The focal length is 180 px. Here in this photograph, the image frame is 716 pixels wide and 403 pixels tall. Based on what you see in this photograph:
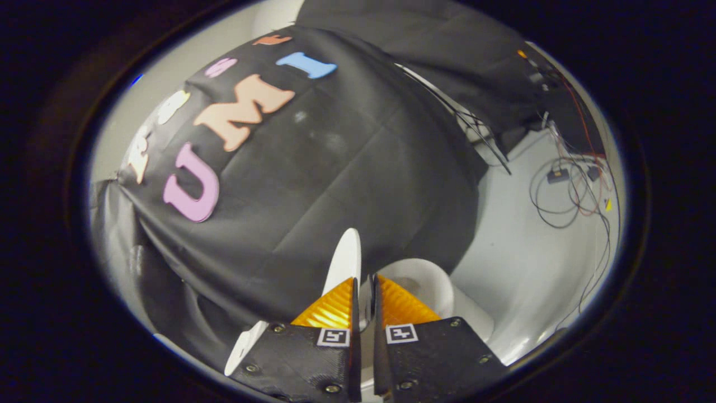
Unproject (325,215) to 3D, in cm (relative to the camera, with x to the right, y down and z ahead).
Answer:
(-12.6, 2.7, 61.6)

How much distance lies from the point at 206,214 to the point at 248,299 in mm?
431

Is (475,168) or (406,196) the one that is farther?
(475,168)

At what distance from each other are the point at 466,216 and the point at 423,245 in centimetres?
25.6

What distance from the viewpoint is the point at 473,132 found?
2.535 ft

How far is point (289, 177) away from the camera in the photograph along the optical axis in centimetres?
58.5

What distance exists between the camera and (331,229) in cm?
62.3

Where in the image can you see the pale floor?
(520, 262)

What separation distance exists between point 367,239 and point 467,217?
46.2 centimetres

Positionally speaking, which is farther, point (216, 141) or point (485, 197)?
point (485, 197)

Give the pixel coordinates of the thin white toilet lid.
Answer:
(345,260)

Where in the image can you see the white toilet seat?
(428,283)

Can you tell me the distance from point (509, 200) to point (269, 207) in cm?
95.6

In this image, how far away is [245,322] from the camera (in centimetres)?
49.0

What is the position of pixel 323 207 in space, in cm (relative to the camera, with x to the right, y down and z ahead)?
(-13.1, -0.6, 61.3)

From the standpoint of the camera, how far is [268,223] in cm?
58.3

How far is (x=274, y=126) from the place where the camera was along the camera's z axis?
550mm

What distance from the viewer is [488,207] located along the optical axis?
2.329 feet

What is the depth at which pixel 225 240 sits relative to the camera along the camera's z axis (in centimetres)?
55.4

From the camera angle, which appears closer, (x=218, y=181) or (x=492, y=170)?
(x=218, y=181)
